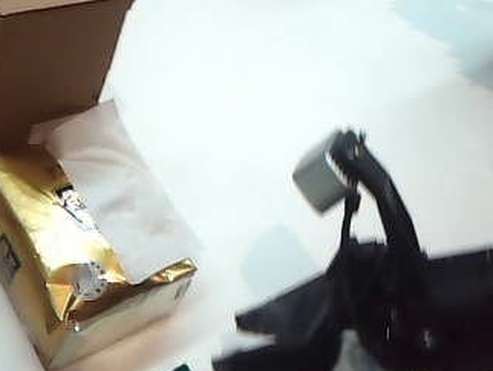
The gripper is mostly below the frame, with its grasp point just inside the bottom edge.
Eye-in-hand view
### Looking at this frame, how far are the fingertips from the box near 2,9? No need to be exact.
13 in

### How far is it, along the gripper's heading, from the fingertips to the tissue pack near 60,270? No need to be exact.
10 in

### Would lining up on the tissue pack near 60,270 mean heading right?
no

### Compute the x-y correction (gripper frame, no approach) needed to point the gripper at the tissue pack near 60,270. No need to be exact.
left 2 in, then down 9 in

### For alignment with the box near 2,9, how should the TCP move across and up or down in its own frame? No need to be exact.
left 3 in, then down 3 in

